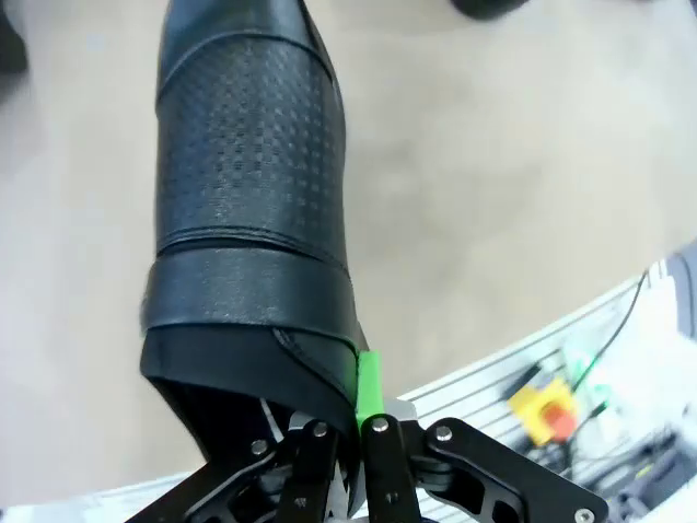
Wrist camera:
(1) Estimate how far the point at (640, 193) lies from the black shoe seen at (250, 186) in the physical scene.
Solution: 390 mm
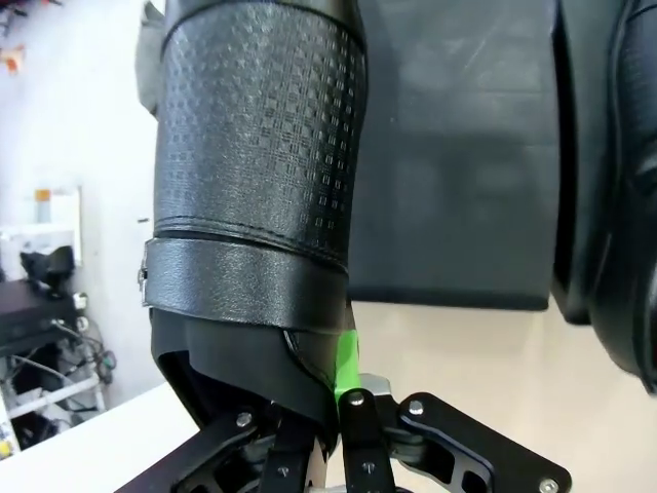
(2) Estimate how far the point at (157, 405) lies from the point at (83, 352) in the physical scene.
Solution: 1086 mm
